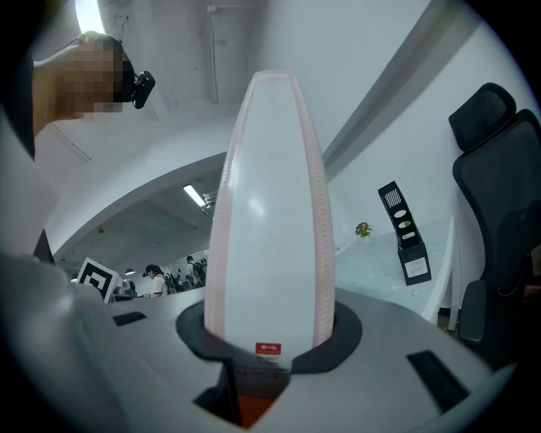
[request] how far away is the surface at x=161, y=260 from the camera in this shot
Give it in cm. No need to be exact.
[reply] 513 cm
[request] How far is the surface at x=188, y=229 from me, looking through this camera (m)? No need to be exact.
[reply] 6.06 m
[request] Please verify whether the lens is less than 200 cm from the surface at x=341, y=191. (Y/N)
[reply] Y
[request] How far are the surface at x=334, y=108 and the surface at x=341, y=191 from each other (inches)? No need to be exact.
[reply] 26 in
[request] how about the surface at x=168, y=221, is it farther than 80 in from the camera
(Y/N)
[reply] Y
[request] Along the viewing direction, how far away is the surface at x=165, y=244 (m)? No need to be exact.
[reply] 5.40 m
